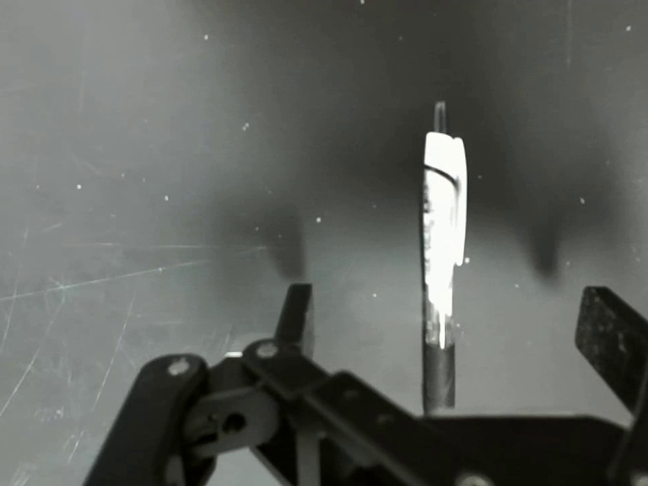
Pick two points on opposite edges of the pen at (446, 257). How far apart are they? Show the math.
Physical size ≈ 1.6 cm
Edges: (421, 257), (463, 257)
Size in the image = 463 − 421 = 42 px
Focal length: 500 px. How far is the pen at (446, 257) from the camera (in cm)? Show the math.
Depth = focal length × physical size / size in the image = 500 × 1.6 / 42 = 19.0 cm
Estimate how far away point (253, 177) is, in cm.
17.0
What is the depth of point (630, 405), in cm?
13.3
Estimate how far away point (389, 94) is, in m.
0.164
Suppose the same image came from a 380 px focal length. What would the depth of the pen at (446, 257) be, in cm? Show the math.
Depth = focal length × physical size / size in the image = 380 × 1.6 / 42 = 14.5 cm
